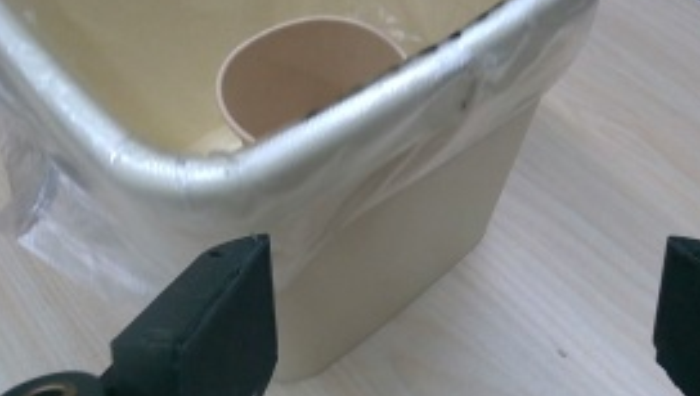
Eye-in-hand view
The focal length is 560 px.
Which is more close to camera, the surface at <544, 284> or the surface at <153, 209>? I'd say the surface at <153, 209>.
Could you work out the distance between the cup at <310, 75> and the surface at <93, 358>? The distance is about 15.2 centimetres.
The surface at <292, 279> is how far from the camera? It's about 15.5 centimetres away.
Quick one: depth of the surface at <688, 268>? The surface at <688, 268> sits about 8.1 centimetres away.
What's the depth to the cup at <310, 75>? Approximately 25.2 centimetres.
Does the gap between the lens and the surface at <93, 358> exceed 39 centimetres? no
